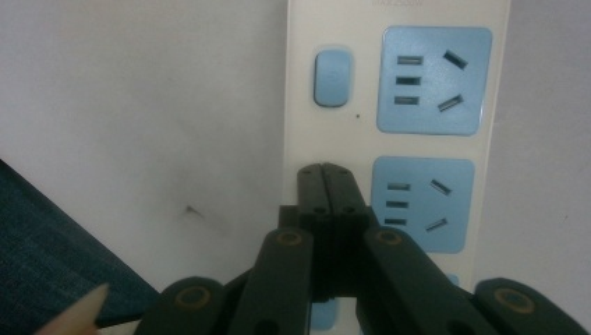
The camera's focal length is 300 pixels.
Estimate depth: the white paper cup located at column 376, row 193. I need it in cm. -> can't see any white paper cup
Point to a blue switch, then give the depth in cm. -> column 332, row 77, 10.0 centimeters
